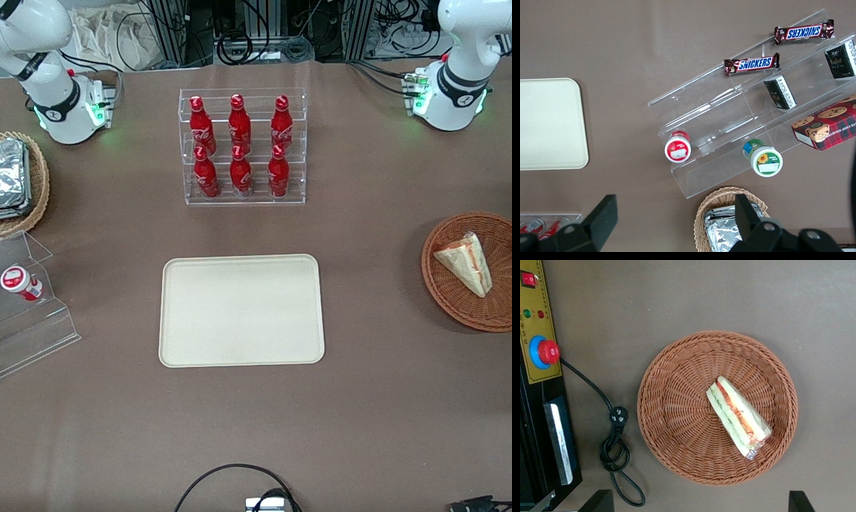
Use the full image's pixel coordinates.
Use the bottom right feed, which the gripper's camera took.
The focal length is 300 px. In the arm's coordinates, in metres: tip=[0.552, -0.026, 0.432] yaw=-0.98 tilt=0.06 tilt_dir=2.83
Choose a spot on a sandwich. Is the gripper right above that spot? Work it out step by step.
Sandwich: pixel (738, 417)
Spot straight below the gripper: (727, 385)
Gap right in the picture: about 0.019 m
Gap up in the picture: about -0.047 m
Picture right, in the arm's axes = (cos(yaw), sin(yaw)) = (cos(-0.98), sin(-0.98)) = (0.557, -0.830)
Picture up, in the arm's axes = (-sin(yaw), cos(yaw)) = (0.830, 0.557)
Move = gap right * picture right + gap up * picture up = 0.019 * (0.557, -0.830) + (-0.047) * (0.830, 0.557) = (-0.028, -0.042) m
Goal = tip + move = (0.552, -0.026) + (-0.028, -0.042) = (0.524, -0.068) m
Length of the move = sqrt((-0.028)^2 + (-0.042)^2) = 0.050 m
Lined up (within 0.02 m)? 0.050 >= 0.02, so no
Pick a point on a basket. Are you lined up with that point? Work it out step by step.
Basket: pixel (669, 411)
Spot straight below the gripper: (727, 385)
Gap right in the picture: about -0.117 m
Gap up in the picture: about -0.056 m
Picture right, in the arm's axes = (cos(yaw), sin(yaw)) = (cos(-0.98), sin(-0.98)) = (0.557, -0.830)
Picture up, in the arm's axes = (-sin(yaw), cos(yaw)) = (0.830, 0.557)
Move = gap right * picture right + gap up * picture up = -0.117 * (0.557, -0.830) + (-0.056) * (0.830, 0.557) = (-0.112, 0.066) m
Goal = tip + move = (0.552, -0.026) + (-0.112, 0.066) = (0.440, 0.040) m
Length of the move = sqrt((-0.112)^2 + 0.066^2) = 0.130 m
Lined up (within 0.02 m)? 0.130 >= 0.02, so no
